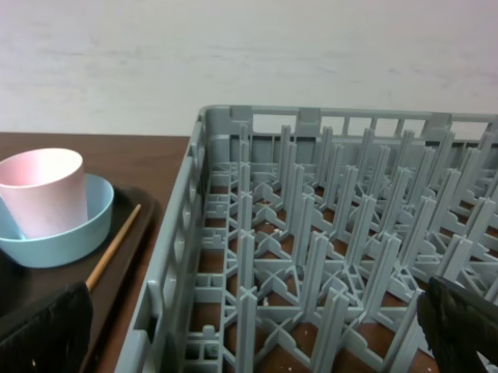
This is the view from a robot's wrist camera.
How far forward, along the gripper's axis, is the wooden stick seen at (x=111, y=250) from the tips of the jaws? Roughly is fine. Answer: About 20 centimeters along the axis.
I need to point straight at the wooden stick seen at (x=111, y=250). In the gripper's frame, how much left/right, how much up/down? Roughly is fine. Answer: To center the wooden stick seen at (x=111, y=250) on the tool axis, the gripper moves 14 centimeters left and 12 centimeters down.
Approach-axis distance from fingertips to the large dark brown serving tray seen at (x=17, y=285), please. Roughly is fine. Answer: The large dark brown serving tray seen at (x=17, y=285): 16 centimeters.
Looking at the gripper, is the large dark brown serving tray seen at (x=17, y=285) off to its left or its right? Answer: Left for the large dark brown serving tray seen at (x=17, y=285).
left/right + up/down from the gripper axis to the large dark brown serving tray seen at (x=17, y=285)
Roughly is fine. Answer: The alignment correction needed for the large dark brown serving tray seen at (x=17, y=285) in gripper coordinates is 21 centimeters left and 13 centimeters down.
